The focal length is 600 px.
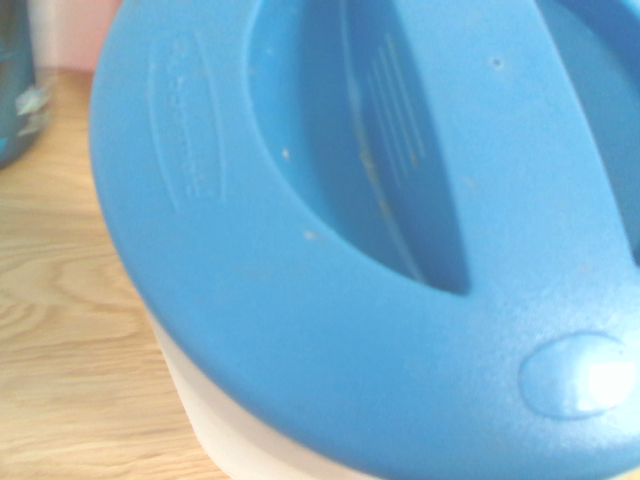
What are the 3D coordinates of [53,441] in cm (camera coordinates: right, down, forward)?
(-15.4, 11.6, 35.4)

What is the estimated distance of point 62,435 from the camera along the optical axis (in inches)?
14.04

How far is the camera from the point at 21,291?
0.404 meters

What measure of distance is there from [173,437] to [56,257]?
0.153 metres

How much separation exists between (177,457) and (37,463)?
77 mm

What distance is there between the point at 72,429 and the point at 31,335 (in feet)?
0.226

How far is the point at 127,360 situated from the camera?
1.291 feet

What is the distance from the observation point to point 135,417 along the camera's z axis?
37.3cm

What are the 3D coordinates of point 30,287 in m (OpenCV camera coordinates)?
(-0.192, 0.031, 0.406)

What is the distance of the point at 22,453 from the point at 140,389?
0.238 ft

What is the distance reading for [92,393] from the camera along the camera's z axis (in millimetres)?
375

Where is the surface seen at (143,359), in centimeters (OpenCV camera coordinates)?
(-11.5, 7.7, 39.7)

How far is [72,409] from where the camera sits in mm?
367

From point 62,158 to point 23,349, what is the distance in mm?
164

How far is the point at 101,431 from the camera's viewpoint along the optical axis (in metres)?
0.363

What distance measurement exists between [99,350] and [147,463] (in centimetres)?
8.0

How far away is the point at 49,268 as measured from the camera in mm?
419

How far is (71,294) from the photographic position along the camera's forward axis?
41.1 centimetres
